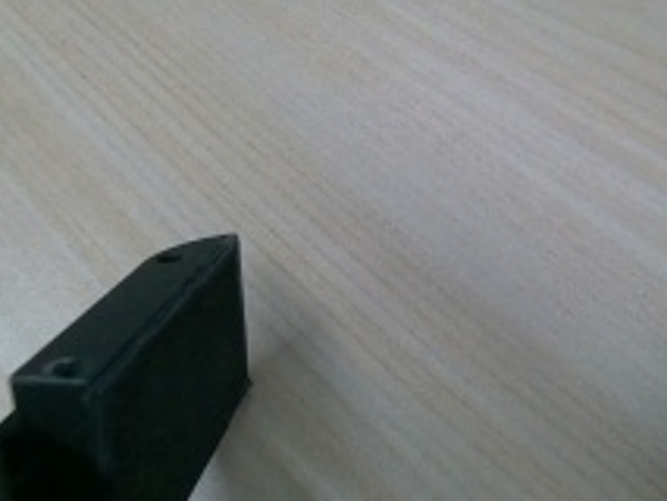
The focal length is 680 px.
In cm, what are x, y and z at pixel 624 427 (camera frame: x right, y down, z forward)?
(4.2, 2.6, 9.4)

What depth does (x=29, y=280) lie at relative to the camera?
119 mm

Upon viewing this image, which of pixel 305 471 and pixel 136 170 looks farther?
pixel 136 170

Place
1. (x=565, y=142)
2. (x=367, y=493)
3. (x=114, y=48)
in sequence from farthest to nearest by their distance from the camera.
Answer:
(x=114, y=48) > (x=565, y=142) > (x=367, y=493)

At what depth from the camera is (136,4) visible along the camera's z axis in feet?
0.480

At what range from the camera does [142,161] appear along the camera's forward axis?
12.7 centimetres

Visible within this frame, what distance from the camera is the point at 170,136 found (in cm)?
12.9

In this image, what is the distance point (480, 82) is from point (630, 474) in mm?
73

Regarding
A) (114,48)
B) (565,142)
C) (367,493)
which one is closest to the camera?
(367,493)

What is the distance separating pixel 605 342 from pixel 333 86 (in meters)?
0.068

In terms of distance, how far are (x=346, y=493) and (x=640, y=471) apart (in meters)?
0.041

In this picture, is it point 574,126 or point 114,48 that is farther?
point 114,48

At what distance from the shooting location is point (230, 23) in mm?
141

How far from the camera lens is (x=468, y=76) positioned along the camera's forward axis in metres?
0.126

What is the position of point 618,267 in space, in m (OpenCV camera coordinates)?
(0.046, 0.003, 0.104)

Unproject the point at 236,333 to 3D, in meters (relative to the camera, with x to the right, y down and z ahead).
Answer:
(-0.012, 0.010, 0.089)

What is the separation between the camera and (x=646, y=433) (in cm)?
9.3

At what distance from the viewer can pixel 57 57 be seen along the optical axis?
0.142 meters

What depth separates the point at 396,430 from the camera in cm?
9.9

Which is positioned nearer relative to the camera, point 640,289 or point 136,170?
point 640,289

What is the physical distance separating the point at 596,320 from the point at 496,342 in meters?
0.016

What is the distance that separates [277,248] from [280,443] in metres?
0.031

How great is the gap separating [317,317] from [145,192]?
0.039m
